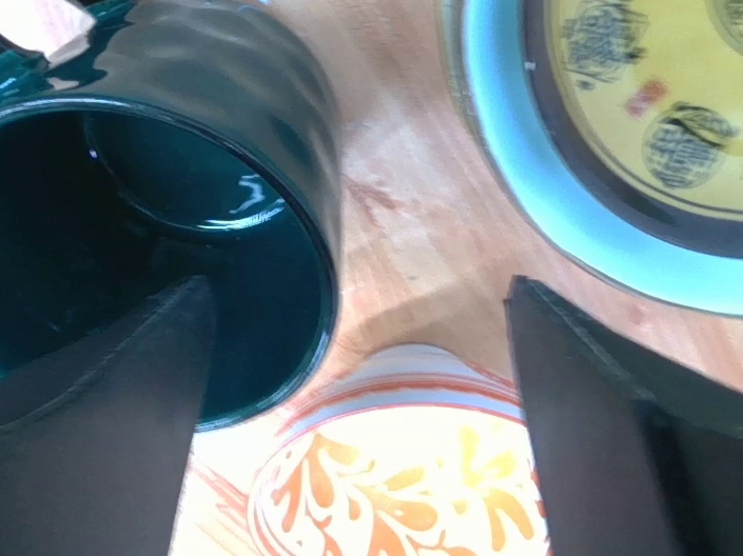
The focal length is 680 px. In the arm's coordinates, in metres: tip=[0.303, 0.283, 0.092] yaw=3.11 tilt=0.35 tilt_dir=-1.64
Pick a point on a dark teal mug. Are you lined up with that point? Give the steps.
Dark teal mug: at (133, 175)
Going straight down, the gripper lands at: (357, 142)
Offset right in the picture ≈ -0.070 m
Offset up in the picture ≈ -0.006 m
Picture right, in the arm's axes = (cos(yaw), sin(yaw)) = (cos(3.11), sin(3.11)) = (-1.000, 0.032)
Picture up, in the arm's axes = (-sin(yaw), cos(yaw)) = (-0.032, -1.000)
Move = offset right × picture right + offset up × picture up = -0.070 × (-1.000, 0.032) + (-0.006) × (-0.032, -1.000) = (0.070, 0.004) m
New position = tip + move = (0.303, 0.283) + (0.070, 0.004) = (0.373, 0.287) m
Distance to move = √(0.070² + 0.004²) = 0.070 m
Lined up (within 0.02 m)? 0.070 ≥ 0.02, so no
